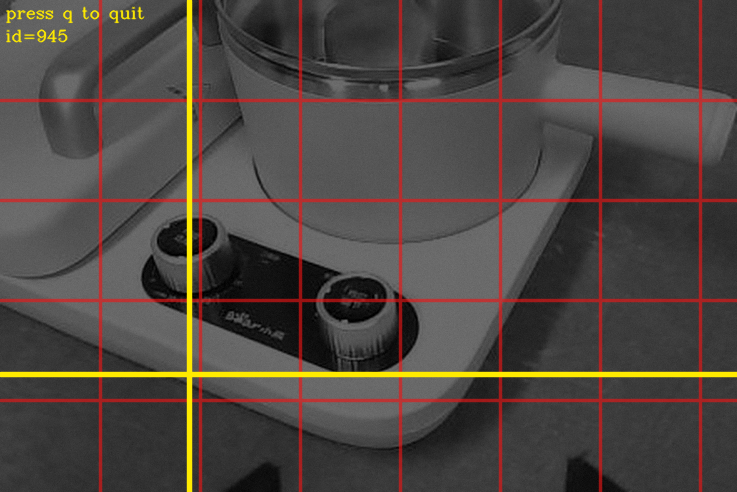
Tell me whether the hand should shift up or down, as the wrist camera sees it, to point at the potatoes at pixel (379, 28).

Up

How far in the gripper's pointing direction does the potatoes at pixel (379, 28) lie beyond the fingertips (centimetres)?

About 25.2 centimetres

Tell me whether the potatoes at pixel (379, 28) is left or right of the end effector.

Left

